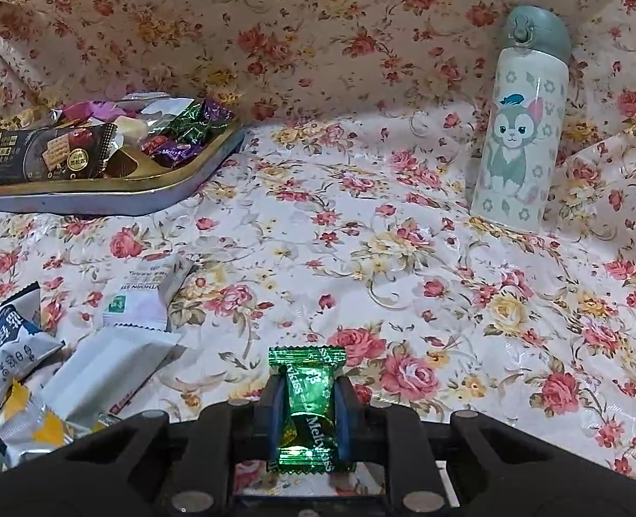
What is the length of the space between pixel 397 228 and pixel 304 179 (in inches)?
4.02

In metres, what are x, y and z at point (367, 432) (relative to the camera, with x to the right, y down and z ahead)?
(0.012, 0.042, 0.088)

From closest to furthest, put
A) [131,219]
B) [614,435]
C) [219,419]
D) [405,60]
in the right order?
1. [219,419]
2. [614,435]
3. [131,219]
4. [405,60]

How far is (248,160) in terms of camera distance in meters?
0.36

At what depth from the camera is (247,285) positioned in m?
0.22

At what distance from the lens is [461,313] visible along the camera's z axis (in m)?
0.21

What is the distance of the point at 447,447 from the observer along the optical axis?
0.08m

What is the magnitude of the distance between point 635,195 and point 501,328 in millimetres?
175

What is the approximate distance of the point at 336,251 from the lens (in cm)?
25.3

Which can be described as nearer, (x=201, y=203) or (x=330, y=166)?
(x=201, y=203)

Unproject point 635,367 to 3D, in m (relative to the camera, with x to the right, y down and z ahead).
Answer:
(0.195, 0.061, 0.175)

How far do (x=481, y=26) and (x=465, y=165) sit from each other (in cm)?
14.3

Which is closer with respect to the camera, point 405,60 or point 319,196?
point 319,196

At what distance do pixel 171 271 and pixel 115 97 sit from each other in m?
0.34

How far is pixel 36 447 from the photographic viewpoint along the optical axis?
107 millimetres

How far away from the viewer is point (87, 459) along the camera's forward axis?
63 millimetres

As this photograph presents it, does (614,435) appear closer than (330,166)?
Yes

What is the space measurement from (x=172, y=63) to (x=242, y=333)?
0.35m

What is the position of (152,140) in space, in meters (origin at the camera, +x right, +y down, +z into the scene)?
(-0.139, -0.103, 0.303)

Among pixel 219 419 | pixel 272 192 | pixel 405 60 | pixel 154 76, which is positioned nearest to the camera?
pixel 219 419

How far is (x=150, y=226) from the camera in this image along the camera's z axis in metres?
0.26

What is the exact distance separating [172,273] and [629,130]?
0.37m

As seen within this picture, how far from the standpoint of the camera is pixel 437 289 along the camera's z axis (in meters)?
0.23
